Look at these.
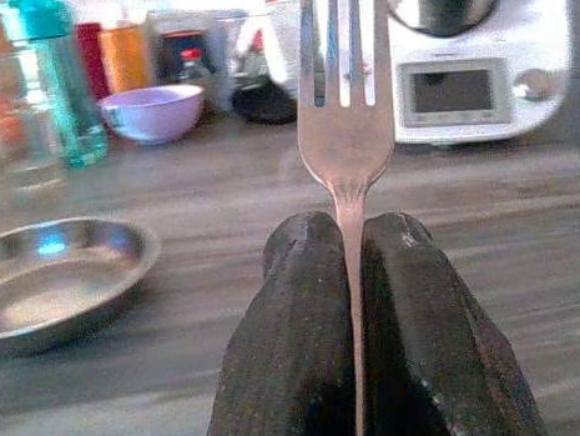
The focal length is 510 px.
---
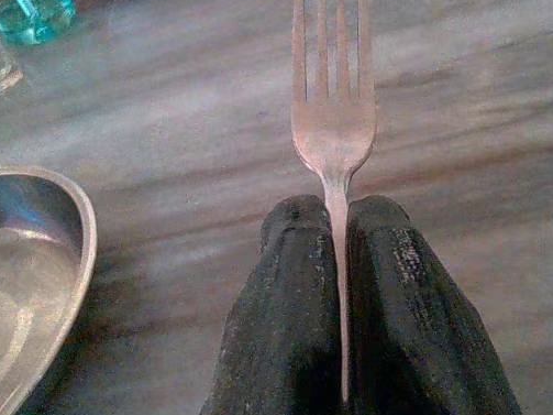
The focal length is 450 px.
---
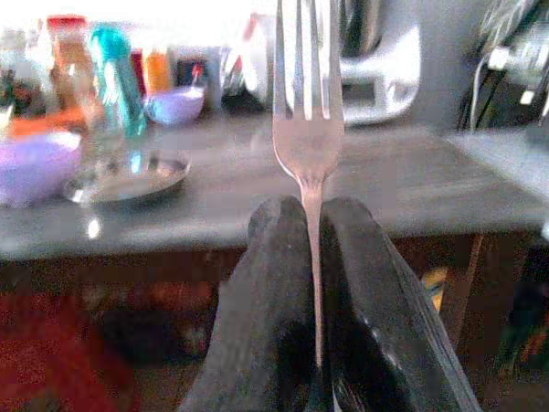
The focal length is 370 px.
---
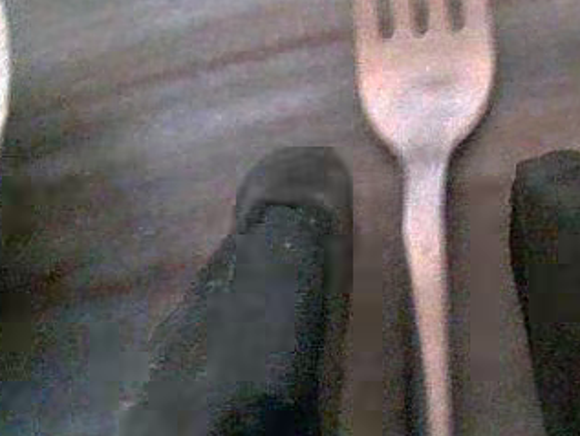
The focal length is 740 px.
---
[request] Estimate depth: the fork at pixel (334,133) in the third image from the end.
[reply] Close to 11.5 cm.
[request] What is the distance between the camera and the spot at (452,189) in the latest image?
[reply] I'd say 10.8 cm.
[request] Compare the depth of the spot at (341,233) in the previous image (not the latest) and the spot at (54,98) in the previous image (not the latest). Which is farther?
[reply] The spot at (54,98) in the previous image (not the latest), by depth.
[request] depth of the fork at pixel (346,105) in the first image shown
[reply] 11.3 cm or so.
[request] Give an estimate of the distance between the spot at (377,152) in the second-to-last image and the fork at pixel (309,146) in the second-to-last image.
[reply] Around 50.8 cm.
